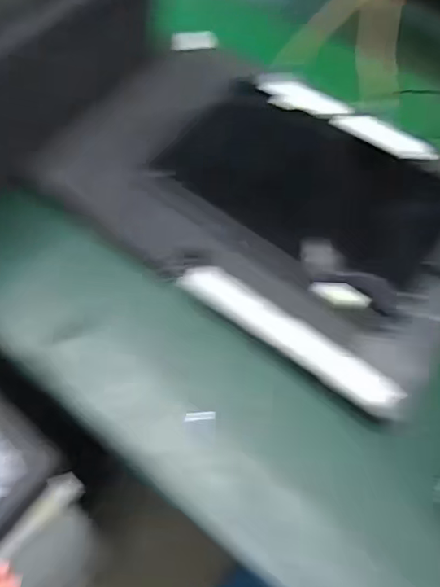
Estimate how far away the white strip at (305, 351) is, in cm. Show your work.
Opposite edges: (189, 269), (399, 408)
Physical size ≈ 19.5 cm
Apparent size = √((399 − 189)² + (408 − 269)²) = 252 px
Focal length ≈ 520 px
Distance = focal length × physical size / apparent size = 520 × 19.5 / 252 = 40.2 cm
